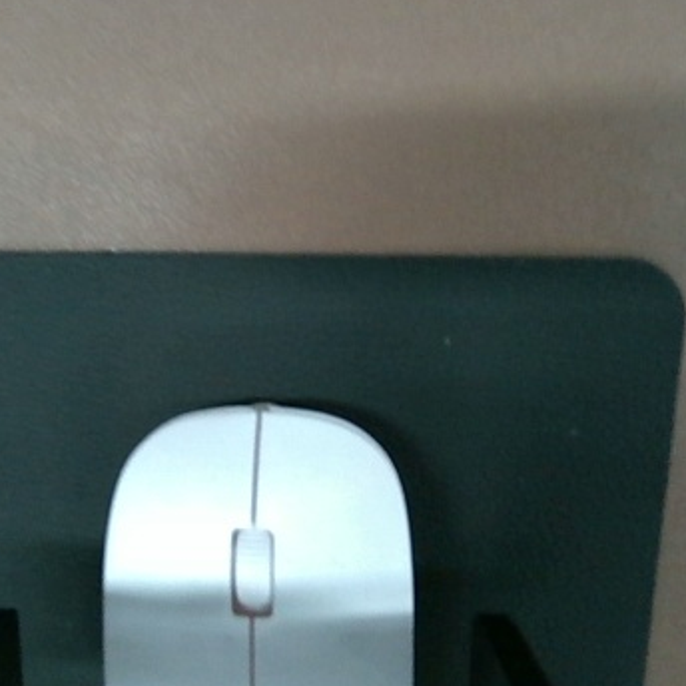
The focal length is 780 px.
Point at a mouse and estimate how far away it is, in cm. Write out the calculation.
Location: (258, 589)
Endpoints: (104, 618), (411, 618)
Size in the image = 411 - 104 = 307 px
True size ≈ 5.7 cm
Depth = focal length · true size / size in the image = 780 · 5.7 / 307 = 14.5 cm
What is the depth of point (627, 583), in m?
0.15
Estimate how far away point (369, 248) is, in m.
0.15
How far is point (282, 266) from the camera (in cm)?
14.9
